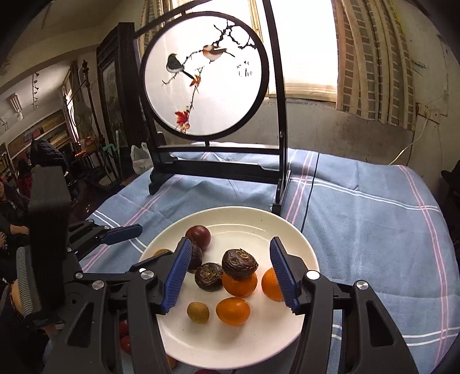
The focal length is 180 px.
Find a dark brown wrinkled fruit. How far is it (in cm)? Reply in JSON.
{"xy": [239, 259], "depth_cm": 18.9}
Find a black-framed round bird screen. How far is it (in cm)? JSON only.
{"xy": [207, 77], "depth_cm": 29.3}
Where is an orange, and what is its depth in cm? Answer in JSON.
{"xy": [240, 283], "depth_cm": 19.2}
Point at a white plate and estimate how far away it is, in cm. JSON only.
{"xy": [247, 218], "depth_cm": 30.3}
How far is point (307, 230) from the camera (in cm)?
28.9
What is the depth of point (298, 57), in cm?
70.0
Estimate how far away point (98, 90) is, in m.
1.237
